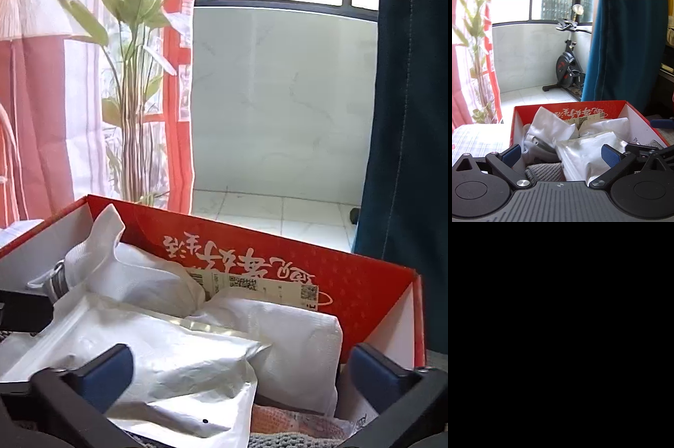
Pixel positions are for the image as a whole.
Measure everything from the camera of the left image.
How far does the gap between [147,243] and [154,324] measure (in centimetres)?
11.3

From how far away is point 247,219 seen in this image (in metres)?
1.758

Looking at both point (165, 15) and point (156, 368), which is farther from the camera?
point (165, 15)

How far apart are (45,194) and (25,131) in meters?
0.129

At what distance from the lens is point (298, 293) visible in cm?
29.2

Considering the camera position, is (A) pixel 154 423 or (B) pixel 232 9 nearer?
(A) pixel 154 423

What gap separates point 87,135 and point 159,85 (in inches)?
8.98

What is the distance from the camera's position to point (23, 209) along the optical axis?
0.600m

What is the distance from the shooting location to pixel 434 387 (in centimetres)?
7.2

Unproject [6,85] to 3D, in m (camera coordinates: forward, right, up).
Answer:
(0.496, -0.345, 0.226)

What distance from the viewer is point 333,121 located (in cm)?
179.2

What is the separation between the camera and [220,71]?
179.1 cm

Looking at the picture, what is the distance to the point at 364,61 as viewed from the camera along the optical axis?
1630 millimetres

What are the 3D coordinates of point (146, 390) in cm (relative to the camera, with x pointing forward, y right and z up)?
(17.6, -4.1, -8.4)

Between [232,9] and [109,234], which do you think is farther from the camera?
[232,9]

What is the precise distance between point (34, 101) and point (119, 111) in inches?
8.47

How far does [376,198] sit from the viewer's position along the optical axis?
342 millimetres
